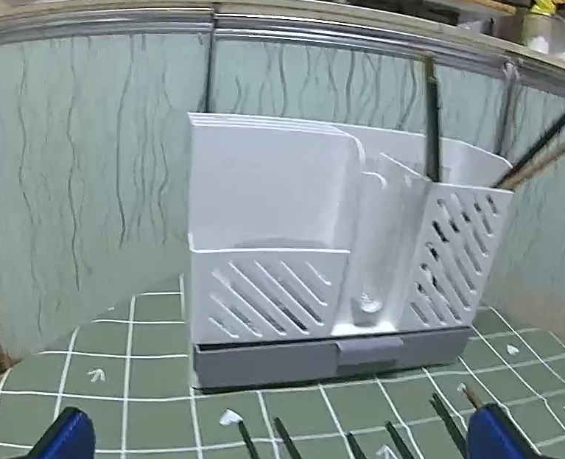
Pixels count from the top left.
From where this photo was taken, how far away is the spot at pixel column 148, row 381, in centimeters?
Roughly 31.2 cm from the viewpoint.
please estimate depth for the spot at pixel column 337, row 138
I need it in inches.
Around 11.4 in.
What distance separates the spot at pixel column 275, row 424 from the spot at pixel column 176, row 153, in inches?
approx 18.9 in
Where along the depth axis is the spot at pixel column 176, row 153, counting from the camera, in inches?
I'd estimate 26.2 in.
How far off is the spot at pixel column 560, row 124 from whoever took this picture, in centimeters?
That's 28.2 cm.
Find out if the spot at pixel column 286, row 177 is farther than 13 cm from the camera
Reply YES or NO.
YES
